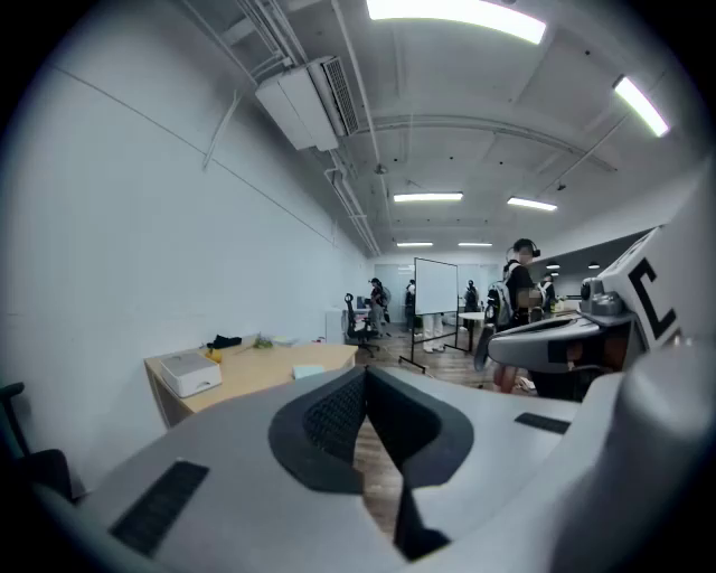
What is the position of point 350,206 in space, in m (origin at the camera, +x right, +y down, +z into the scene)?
(-0.207, -1.494, 3.037)

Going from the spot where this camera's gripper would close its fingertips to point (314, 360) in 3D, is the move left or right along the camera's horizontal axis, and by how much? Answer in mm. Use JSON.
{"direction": "left", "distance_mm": 283}

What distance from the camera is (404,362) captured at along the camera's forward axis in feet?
8.650

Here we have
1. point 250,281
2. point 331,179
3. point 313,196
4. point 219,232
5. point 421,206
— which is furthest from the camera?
point 421,206

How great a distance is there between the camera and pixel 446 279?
2901mm

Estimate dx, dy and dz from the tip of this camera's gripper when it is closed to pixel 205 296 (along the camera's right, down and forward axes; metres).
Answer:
(-1.116, 0.025, 0.836)

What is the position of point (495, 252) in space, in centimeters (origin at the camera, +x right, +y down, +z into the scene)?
(478.2, -117.2, 509.7)

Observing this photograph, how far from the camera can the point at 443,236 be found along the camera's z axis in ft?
18.284

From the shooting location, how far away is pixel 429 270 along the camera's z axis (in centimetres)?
267.9

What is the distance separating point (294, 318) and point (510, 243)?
6.882 meters

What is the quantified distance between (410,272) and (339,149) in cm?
435.6

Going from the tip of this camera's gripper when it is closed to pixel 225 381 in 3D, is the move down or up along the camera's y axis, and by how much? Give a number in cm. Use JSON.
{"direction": "down", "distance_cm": 36.6}

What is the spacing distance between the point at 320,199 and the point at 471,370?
376.0 centimetres

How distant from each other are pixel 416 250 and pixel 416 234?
0.579 metres

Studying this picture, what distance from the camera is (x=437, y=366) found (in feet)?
7.913

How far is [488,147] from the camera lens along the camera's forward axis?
2066mm

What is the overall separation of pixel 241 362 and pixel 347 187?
253.9 centimetres

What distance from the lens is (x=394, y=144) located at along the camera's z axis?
7.869ft

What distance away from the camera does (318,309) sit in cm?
273.3

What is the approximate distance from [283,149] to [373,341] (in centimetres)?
395.8

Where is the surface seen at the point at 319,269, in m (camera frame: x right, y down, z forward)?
(-0.714, -0.268, 2.802)

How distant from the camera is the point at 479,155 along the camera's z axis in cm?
230.8

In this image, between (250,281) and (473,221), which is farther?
(473,221)

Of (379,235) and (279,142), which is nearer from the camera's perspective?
(279,142)

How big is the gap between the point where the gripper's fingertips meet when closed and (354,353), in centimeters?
108.8

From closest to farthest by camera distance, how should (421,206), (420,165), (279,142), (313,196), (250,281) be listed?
(250,281)
(279,142)
(313,196)
(420,165)
(421,206)

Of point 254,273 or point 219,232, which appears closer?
point 219,232
